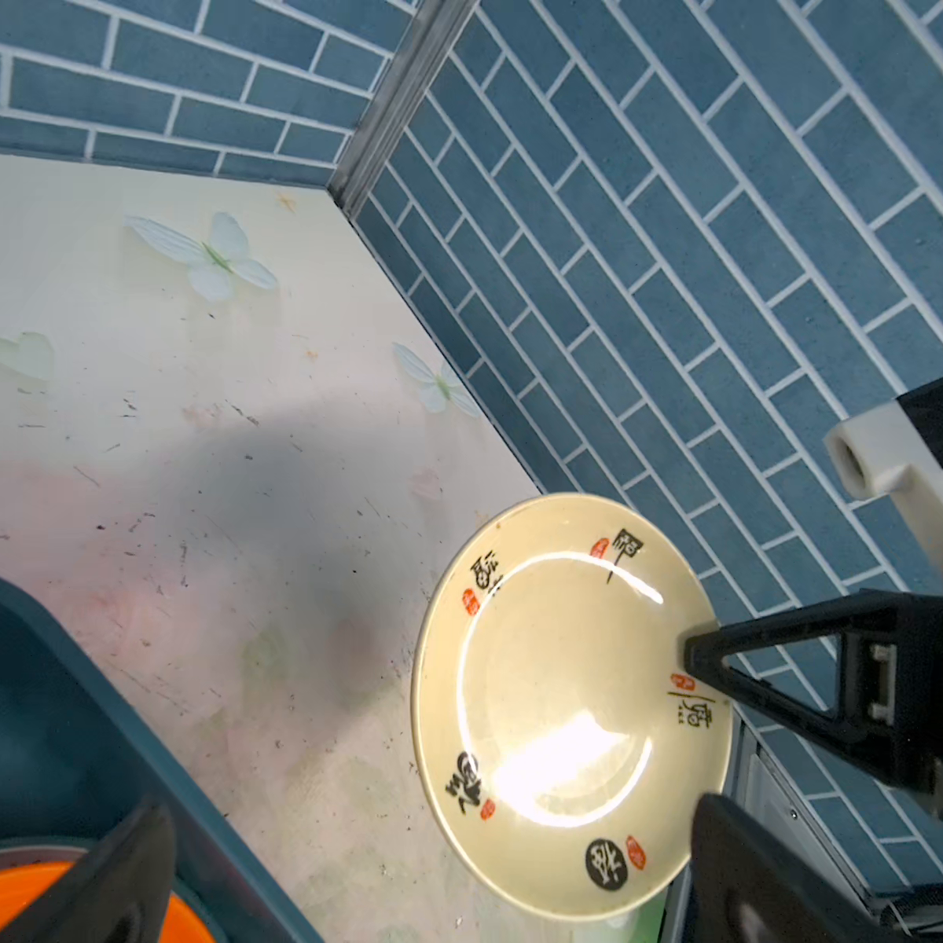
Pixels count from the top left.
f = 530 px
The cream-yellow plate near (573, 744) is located 15 cm from the end effector's fingertips.
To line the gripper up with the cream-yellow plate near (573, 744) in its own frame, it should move 6 cm right and 9 cm down.
